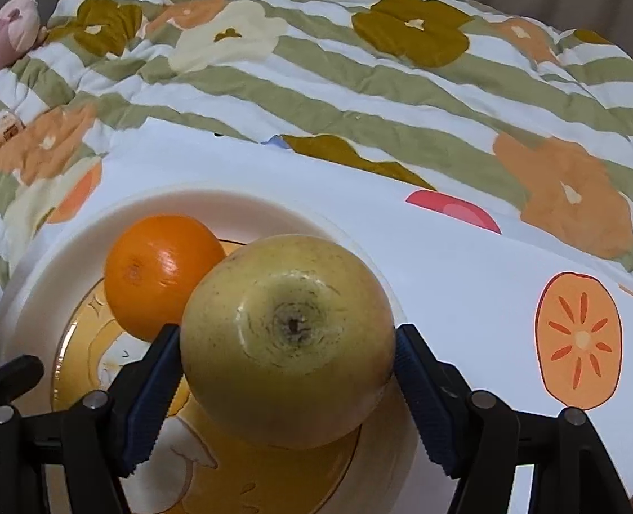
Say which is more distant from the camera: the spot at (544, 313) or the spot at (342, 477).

spot at (544, 313)

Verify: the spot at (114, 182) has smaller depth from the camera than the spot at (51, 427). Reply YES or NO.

NO

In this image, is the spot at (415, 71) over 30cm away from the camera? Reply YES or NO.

YES

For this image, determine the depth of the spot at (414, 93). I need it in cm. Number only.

51.7

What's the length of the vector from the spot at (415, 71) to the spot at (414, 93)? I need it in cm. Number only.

7.5

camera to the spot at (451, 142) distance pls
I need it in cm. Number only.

45.4

